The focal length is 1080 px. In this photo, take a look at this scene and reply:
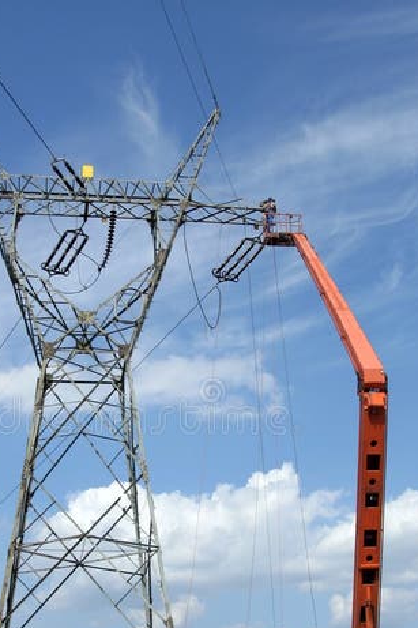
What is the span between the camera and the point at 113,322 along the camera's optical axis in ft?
94.8

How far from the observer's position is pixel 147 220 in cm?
2902

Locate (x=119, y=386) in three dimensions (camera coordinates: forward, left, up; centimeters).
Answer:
(2860, 240, -192)

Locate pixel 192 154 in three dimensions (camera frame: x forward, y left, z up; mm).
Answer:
(29904, 463, 4325)

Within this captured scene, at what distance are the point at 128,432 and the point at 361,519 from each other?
27.7 feet

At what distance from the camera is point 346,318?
24273 mm

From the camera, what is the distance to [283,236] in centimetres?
2895

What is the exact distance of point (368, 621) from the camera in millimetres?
21485

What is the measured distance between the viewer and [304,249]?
1108 inches

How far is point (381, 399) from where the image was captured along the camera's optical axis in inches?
860

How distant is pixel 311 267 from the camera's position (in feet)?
89.4

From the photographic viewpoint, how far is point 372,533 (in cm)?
2175

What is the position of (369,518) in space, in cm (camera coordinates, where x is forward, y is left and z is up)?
(2166, -324, -411)
